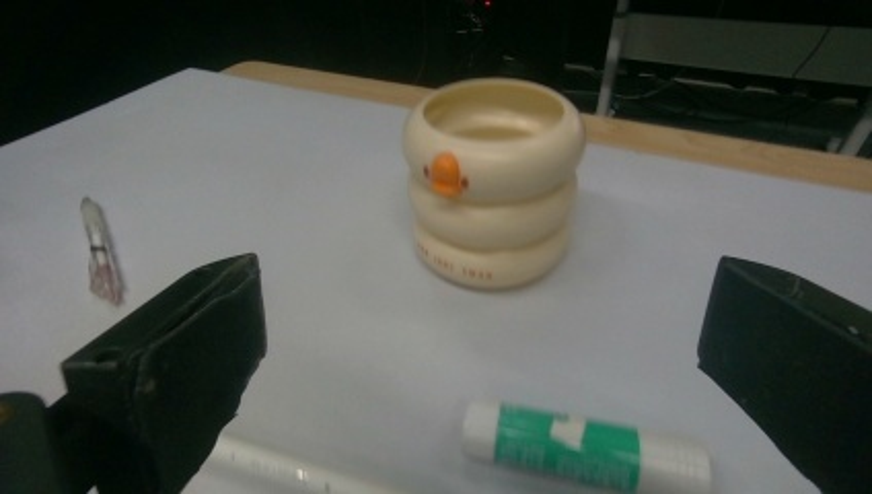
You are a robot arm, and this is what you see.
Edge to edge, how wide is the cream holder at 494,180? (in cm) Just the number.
9.2
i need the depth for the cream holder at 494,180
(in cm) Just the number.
22.1
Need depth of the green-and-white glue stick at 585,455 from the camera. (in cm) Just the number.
17.9
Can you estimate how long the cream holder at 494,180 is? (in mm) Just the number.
131
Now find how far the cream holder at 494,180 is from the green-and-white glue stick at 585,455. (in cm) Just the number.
12.8
